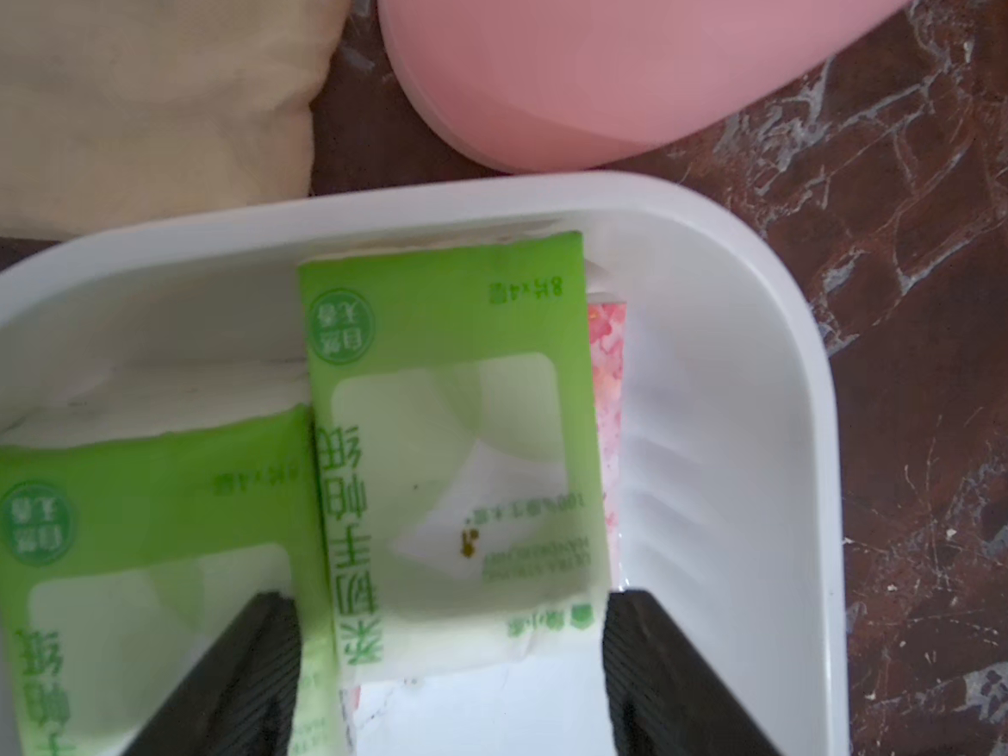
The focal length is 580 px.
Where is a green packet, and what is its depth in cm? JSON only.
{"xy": [450, 352], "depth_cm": 10.0}
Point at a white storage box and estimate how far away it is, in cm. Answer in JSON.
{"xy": [772, 635], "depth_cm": 12.3}
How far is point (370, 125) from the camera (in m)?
0.150
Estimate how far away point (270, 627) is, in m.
0.085
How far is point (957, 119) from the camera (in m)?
0.195
